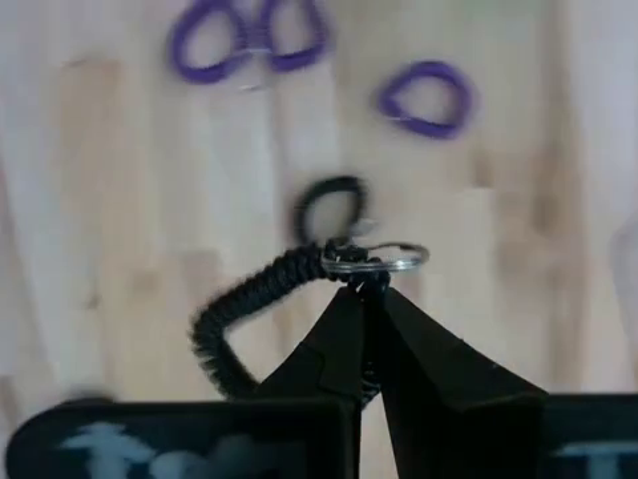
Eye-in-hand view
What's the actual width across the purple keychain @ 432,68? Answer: 5.0 centimetres
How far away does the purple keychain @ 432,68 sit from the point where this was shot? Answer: 25.2 centimetres
